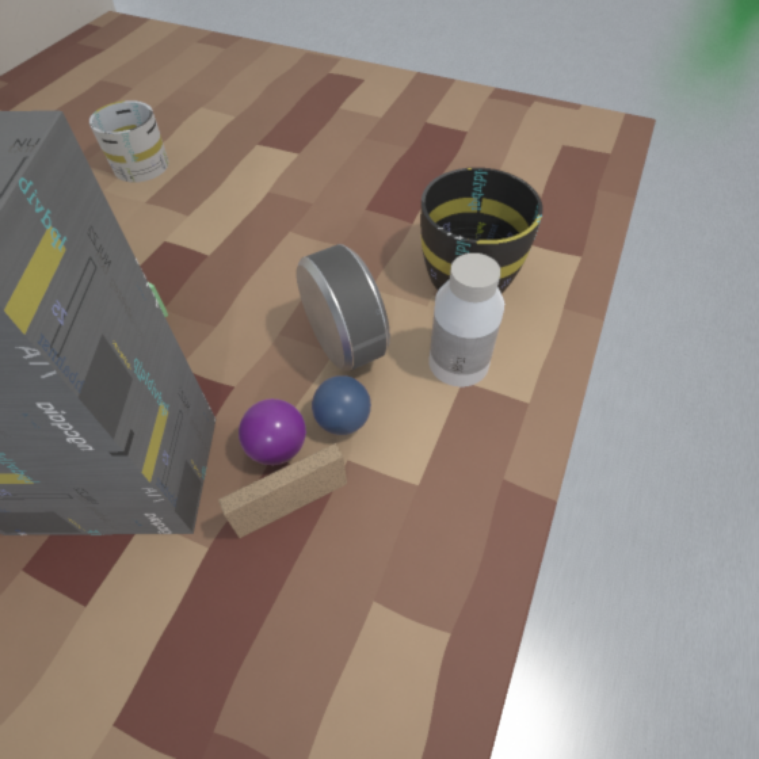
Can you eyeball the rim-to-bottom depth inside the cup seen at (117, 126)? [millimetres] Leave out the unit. 50
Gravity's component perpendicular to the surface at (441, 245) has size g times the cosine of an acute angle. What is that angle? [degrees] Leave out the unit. 88
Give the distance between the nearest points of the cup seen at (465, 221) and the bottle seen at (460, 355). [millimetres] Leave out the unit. 29
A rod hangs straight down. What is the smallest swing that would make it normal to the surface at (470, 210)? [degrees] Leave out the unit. 82
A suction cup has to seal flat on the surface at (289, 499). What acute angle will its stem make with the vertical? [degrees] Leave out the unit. 90
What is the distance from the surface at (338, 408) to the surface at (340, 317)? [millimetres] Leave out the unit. 57
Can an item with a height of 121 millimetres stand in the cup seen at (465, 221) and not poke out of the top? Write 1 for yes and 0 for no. 0
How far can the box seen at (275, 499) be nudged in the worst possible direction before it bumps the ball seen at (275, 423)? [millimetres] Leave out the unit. 15
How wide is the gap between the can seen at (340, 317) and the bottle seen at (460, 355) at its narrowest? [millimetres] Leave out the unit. 30
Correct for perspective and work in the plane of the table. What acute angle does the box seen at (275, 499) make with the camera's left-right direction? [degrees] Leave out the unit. 29
